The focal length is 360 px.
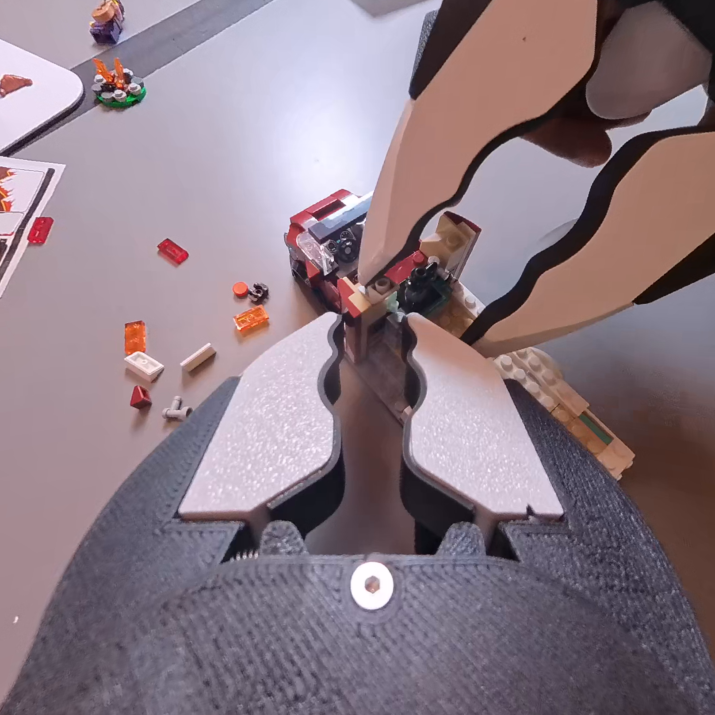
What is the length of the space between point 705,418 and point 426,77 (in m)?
0.203

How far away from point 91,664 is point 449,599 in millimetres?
45

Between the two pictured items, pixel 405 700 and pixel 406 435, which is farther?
pixel 406 435

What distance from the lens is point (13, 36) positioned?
280 millimetres

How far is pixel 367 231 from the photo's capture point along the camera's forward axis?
0.114 metres

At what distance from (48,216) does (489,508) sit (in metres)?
0.276

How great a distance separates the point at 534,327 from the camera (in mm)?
106

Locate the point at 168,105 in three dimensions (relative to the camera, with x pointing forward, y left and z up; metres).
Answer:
(0.253, 0.132, 0.181)

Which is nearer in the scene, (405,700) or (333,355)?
(405,700)

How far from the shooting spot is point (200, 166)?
23.0 centimetres

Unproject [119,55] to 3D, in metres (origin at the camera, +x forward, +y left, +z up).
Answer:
(0.273, 0.181, 0.234)

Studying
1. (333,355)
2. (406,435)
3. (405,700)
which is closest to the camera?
(405,700)

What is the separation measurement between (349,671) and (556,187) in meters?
0.271

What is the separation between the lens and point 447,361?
0.100 m

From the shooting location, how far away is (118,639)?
48mm

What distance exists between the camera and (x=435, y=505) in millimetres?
70

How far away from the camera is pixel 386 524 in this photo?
15.4cm

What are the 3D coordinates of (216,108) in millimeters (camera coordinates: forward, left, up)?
(251, 99, 179)

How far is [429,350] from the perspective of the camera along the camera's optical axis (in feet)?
0.341

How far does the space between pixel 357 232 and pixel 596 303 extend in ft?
0.303

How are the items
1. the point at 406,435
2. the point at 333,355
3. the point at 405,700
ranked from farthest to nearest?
the point at 333,355 > the point at 406,435 > the point at 405,700

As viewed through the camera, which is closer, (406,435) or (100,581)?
(100,581)
